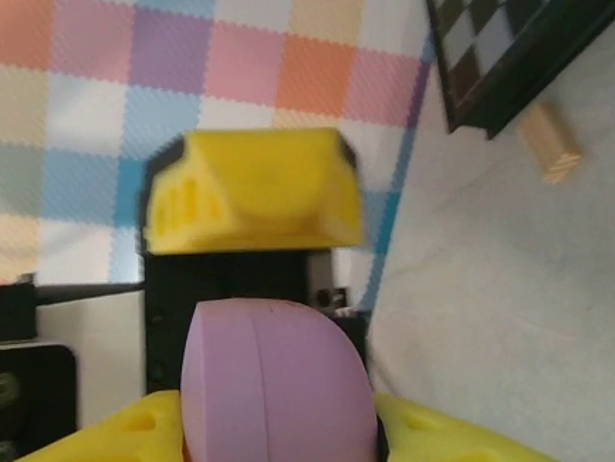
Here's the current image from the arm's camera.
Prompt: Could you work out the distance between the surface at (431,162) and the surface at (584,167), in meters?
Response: 0.228 meters

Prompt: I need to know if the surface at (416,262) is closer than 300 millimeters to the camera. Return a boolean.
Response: false

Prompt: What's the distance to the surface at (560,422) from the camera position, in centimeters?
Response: 40.2 centimeters

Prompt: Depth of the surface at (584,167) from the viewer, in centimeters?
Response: 40.5 centimeters

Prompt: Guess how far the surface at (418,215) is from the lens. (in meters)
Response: 0.636 meters

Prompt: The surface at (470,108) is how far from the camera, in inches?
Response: 18.7 inches

